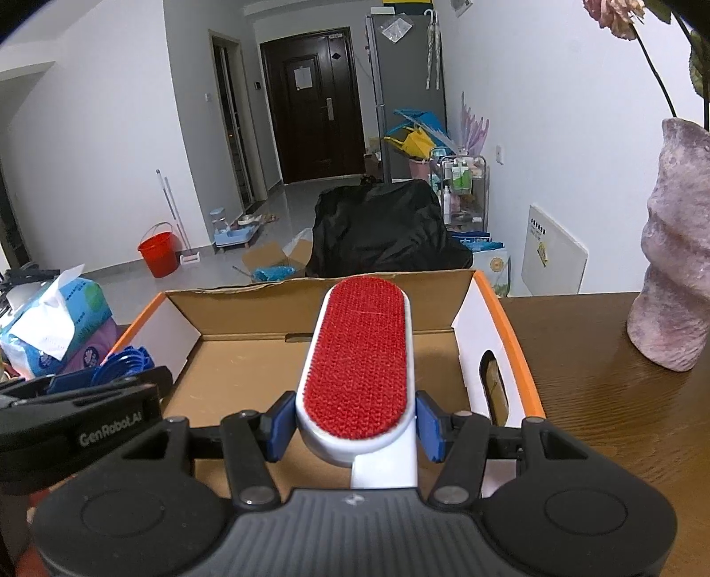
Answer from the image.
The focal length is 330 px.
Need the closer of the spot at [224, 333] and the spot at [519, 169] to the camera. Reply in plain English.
The spot at [224, 333] is closer to the camera.

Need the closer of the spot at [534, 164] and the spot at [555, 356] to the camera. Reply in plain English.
The spot at [555, 356] is closer to the camera.

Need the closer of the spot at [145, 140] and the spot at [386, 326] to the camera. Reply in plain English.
The spot at [386, 326] is closer to the camera.

